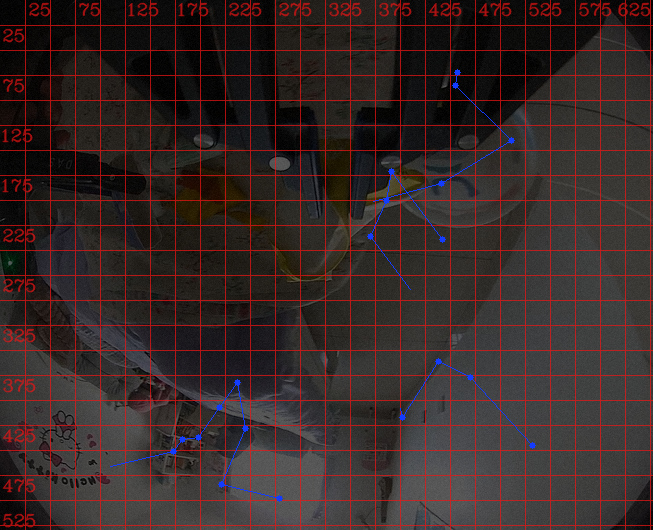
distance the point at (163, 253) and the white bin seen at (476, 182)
About 47.5 cm.
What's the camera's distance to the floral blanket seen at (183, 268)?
About 31.3 cm.
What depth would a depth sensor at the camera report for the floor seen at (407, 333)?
About 114.1 cm.
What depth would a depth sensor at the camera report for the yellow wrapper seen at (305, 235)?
About 14.3 cm.
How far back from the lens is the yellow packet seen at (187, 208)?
About 30.3 cm.
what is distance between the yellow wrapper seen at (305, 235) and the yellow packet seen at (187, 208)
About 25.9 cm.
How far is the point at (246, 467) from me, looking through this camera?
About 232.7 cm.
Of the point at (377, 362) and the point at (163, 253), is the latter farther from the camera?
No.
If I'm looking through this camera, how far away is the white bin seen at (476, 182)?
About 31.1 cm.
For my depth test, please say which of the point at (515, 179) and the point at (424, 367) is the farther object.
The point at (424, 367).
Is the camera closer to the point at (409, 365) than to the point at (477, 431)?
No.
